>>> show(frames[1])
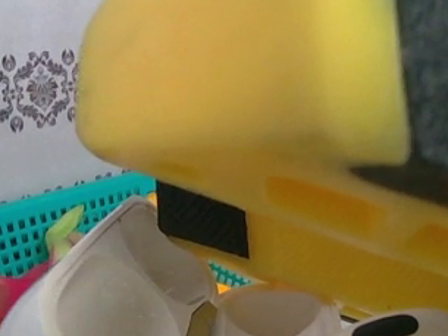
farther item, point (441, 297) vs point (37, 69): Point (37, 69).
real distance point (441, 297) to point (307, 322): 2.3 cm.
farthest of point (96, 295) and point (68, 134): Point (68, 134).
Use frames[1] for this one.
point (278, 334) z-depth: 9.1 cm.
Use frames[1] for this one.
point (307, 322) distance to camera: 9.3 cm.
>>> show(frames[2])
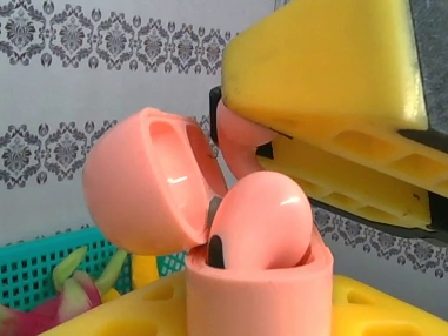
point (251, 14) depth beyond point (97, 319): 67.7 cm.
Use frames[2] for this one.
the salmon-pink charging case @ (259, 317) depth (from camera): 5.8 cm.
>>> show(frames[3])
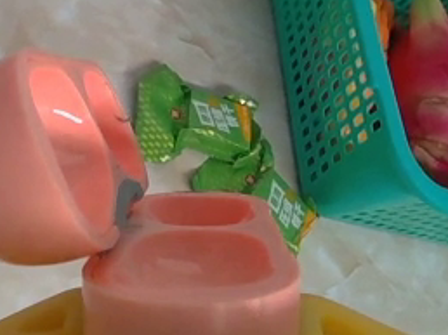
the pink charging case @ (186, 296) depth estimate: 6.0 cm.
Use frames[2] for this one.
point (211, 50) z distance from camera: 70.1 cm.
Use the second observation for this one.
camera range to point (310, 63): 7.9 cm.
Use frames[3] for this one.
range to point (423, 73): 46.7 cm.
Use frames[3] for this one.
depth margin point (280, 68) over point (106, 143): 40.4 cm.
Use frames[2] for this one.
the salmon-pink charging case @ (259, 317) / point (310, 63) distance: 4.4 cm.
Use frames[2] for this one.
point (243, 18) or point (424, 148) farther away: Point (243, 18).
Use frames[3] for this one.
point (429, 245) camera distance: 51.4 cm.
